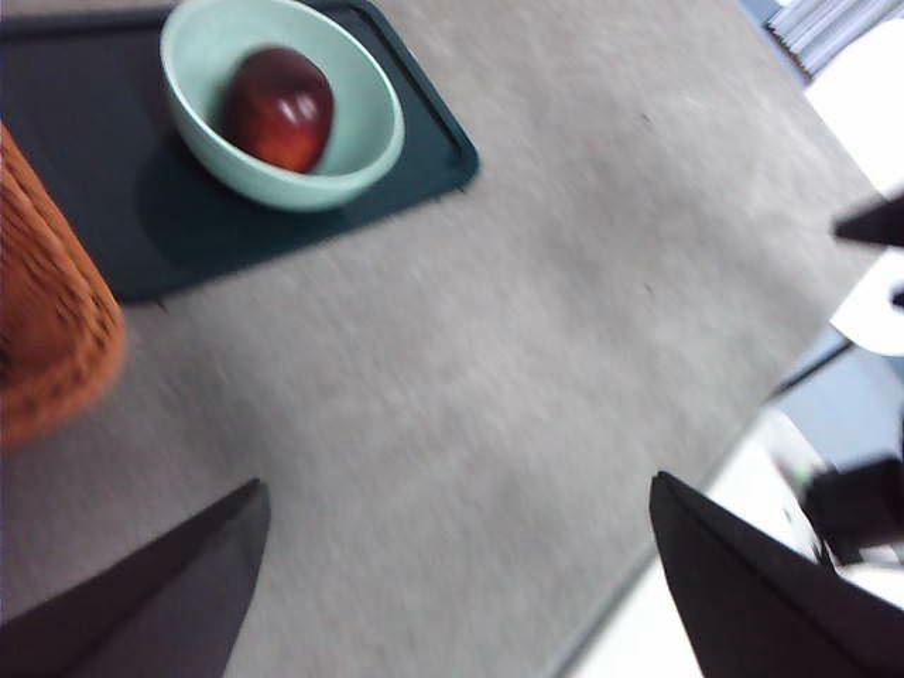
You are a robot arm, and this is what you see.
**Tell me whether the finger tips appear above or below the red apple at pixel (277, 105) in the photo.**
The finger tips appear below the red apple at pixel (277, 105) in the photo.

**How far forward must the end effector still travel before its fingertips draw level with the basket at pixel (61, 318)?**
The basket at pixel (61, 318) is 0.117 meters ahead.

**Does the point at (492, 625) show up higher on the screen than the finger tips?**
No.

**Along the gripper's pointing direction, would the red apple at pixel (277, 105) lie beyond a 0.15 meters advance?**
yes

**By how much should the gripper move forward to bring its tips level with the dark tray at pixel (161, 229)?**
0.215 meters ahead.

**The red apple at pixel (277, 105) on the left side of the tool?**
yes

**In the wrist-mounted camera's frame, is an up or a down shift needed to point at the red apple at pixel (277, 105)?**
That's a move up.

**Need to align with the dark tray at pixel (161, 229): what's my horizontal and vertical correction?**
Move 0.151 meters to the left and 0.010 meters up.

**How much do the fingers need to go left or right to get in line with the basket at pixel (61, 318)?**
I'd say 0.146 meters to the left.

